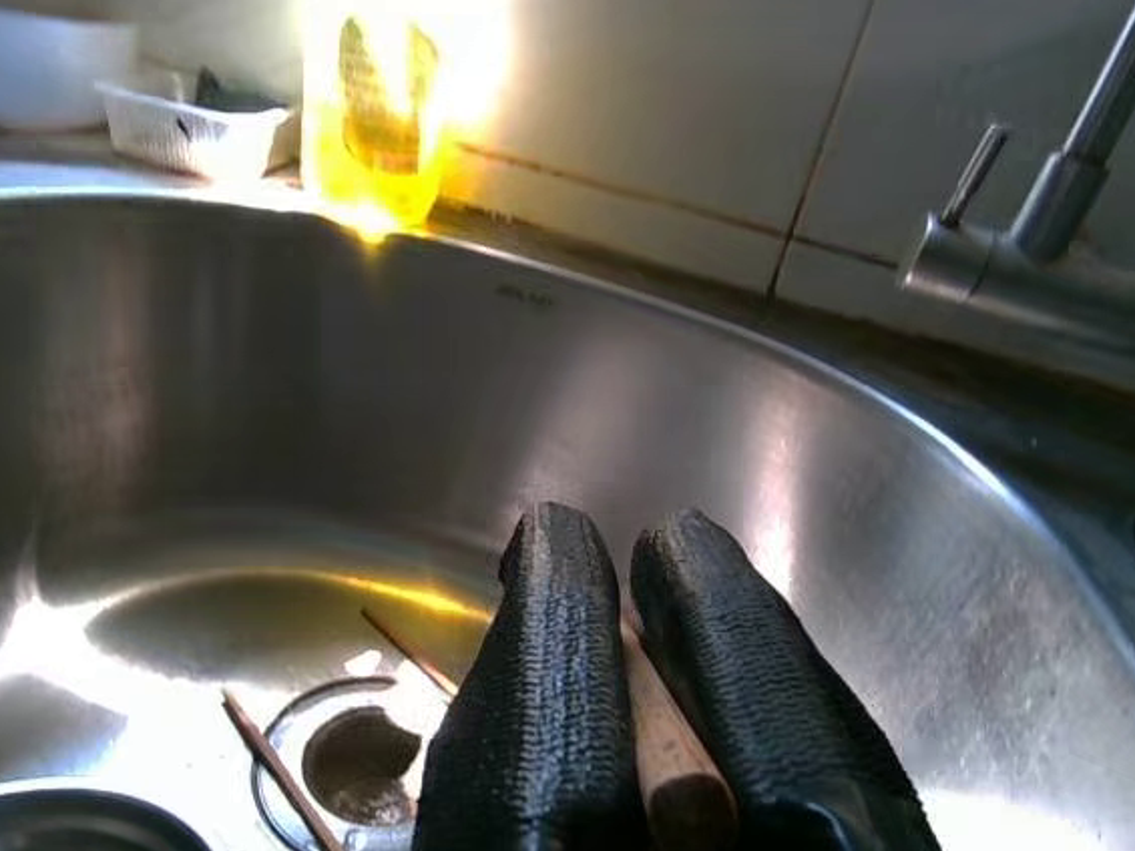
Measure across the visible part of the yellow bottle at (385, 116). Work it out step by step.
Real size ≈ 7.0 cm
Edge pixels: (304, 116), (444, 116)
Size in the image = 444 - 304 = 140 px
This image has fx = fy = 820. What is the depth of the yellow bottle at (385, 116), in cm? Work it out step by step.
Distance = focal length * real size / size in the image = 820 * 7.0 / 140 = 41.0 cm
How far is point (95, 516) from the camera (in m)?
0.419
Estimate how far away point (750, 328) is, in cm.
40.2
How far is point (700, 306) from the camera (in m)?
0.412
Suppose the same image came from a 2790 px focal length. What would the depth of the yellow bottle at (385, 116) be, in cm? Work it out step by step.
Distance = focal length * real size / size in the image = 2790 * 7.0 / 140 = 139.5 cm
